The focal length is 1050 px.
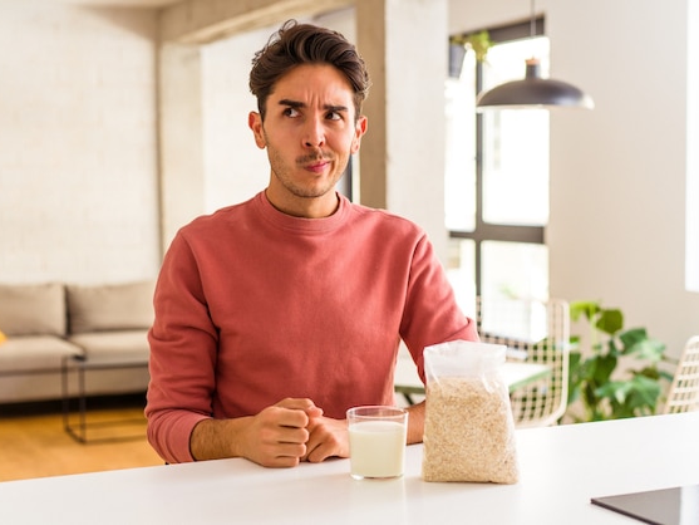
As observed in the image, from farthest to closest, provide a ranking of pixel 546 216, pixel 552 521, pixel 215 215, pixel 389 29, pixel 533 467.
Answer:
pixel 546 216, pixel 389 29, pixel 215 215, pixel 533 467, pixel 552 521

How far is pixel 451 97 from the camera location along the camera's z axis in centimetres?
699

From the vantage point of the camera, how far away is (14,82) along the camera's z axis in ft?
23.6

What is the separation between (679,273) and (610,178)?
673 mm

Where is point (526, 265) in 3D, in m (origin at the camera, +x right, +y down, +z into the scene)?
(1.08, 0.02, 6.43)

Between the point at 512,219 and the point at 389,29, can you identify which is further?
the point at 512,219

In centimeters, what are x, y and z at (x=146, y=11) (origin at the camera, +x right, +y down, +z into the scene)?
(-149, -184, 772)

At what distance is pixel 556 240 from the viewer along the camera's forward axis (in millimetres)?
5958

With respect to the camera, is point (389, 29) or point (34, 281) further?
point (34, 281)

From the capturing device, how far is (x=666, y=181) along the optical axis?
17.2 ft

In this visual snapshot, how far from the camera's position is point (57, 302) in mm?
7060

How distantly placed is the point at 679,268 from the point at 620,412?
853mm

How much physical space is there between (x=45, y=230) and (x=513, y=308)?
129 inches

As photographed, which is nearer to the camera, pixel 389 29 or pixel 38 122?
pixel 389 29

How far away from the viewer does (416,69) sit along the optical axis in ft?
15.5

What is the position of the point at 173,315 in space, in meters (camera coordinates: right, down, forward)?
(-0.29, 0.09, 1.72)

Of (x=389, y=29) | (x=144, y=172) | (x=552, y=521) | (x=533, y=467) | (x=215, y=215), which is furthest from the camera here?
(x=144, y=172)

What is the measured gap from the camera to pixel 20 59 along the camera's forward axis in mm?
7224

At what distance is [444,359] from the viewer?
1.40 metres

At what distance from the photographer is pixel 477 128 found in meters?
6.77

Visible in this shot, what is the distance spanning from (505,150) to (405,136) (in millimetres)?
2011

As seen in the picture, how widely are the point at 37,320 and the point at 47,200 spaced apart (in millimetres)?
903

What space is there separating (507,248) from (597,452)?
16.7 feet
